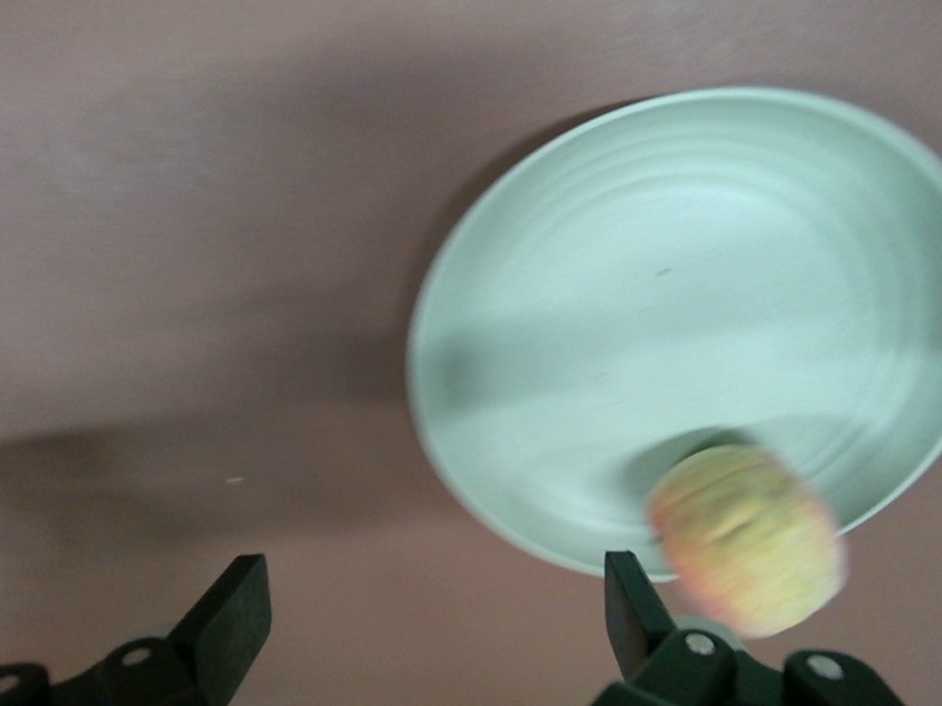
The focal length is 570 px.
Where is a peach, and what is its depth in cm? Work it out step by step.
Position in the image: (746, 537)
Opposite edges: (678, 579), (817, 496)
Size in the image = √((817 − 678)² + (579 − 496)²) = 162 px
Physical size ≈ 6.7 cm
Distance from the camera = focal length × physical size ÷ size in the image = 570 × 6.7 ÷ 162 = 23.6 cm
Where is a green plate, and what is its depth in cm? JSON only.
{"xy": [618, 309], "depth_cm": 24.4}
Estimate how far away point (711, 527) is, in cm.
23.4
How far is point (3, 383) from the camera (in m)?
0.301
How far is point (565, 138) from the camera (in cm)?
20.1
